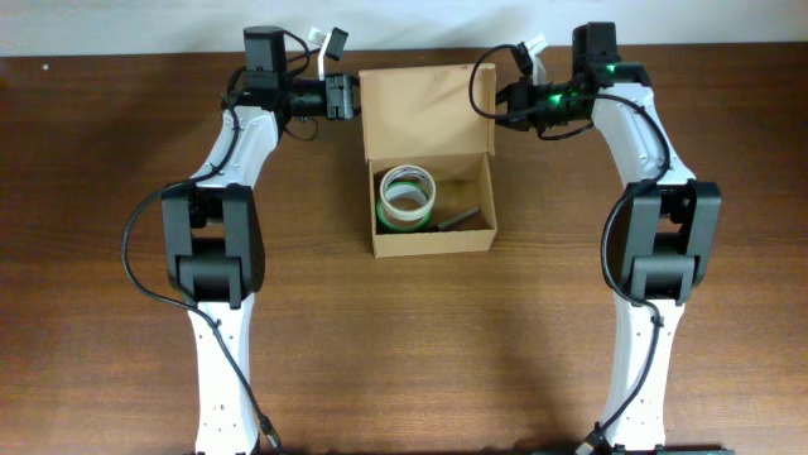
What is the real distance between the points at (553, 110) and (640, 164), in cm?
24.1
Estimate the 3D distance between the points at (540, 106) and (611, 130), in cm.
16.1
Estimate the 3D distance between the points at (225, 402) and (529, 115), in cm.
55.3
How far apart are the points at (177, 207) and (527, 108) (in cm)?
49.1
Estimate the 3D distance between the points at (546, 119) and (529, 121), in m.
0.03
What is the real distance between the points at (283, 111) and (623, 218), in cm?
45.7
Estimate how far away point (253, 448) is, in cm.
69.9
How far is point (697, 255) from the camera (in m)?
0.60
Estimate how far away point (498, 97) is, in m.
0.88
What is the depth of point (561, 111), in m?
0.83
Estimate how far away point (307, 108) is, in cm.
85.7
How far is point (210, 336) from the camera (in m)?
0.64
